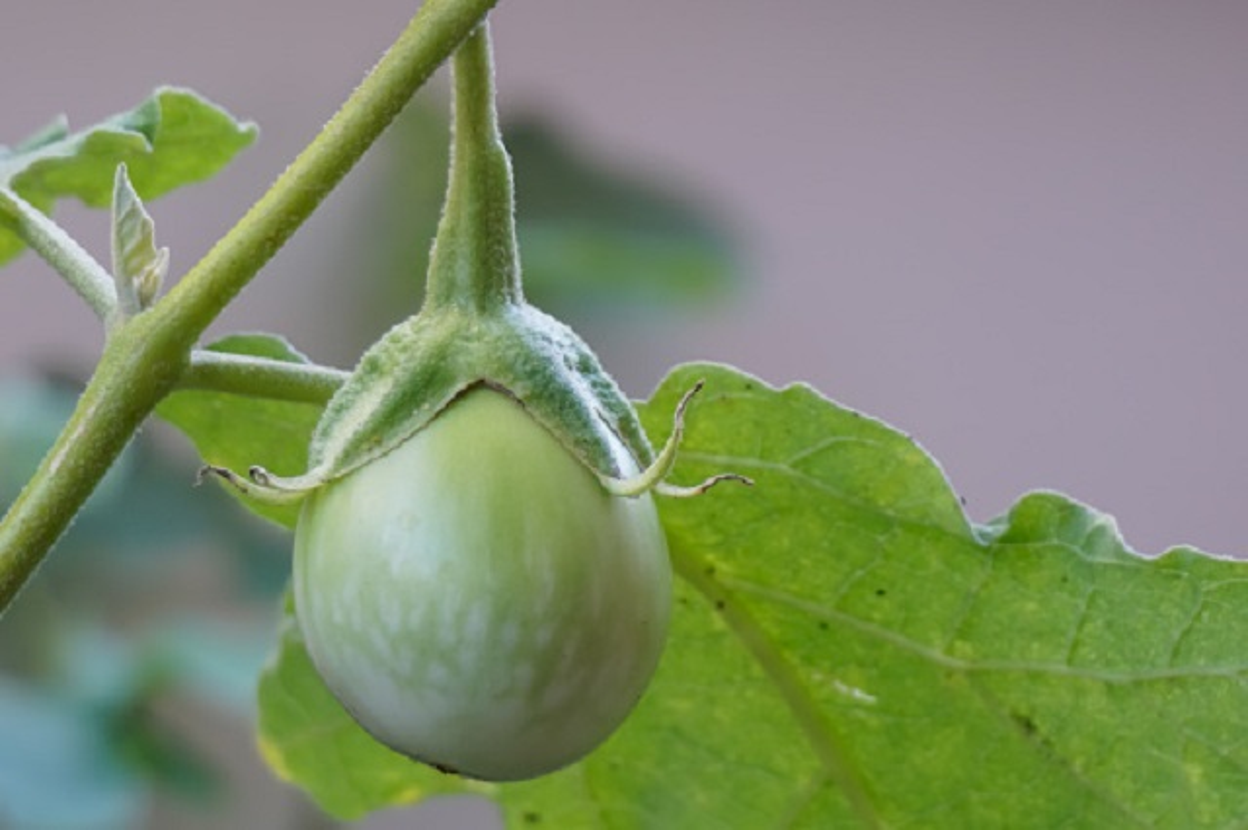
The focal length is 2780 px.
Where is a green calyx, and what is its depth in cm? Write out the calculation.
Location: (476, 338)
Opposite edges: (465, 392), (484, 26)
Size in the image = sqrt((484 - 465)**2 + (392 - 26)**2) = 366 px
True size ~ 4.1 cm
Distance from the camera = focal length * true size / size in the image = 2780 * 4.1 / 366 = 31.1 cm
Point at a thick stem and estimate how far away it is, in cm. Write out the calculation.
Location: (476, 197)
Opposite edges: (476, 310), (482, 24)
Size in the image = sqrt((482 - 476)**2 + (310 - 24)**2) = 286 px
True size ~ 3.3 cm
Distance from the camera = focal length * true size / size in the image = 2780 * 3.3 / 286 = 32.1 cm
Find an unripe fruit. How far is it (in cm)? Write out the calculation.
Location: (482, 595)
Opposite edges: (318, 490), (638, 696)
Size in the image = sqrt((638 - 318)**2 + (696 - 490)**2) = 381 px
True size ~ 4.1 cm
Distance from the camera = focal length * true size / size in the image = 2780 * 4.1 / 381 = 29.9 cm
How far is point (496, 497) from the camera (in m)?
0.30
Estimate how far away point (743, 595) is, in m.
0.37
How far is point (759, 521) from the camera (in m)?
0.36
